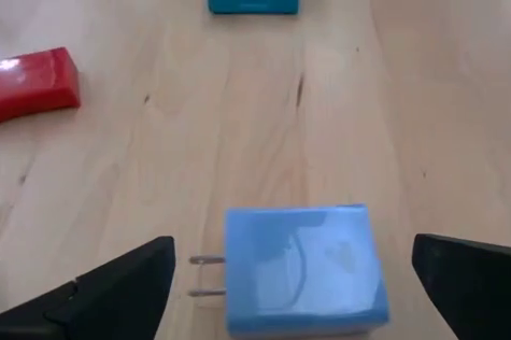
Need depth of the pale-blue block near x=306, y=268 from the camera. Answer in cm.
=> 12.3 cm
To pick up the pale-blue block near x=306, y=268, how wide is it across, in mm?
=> 55 mm
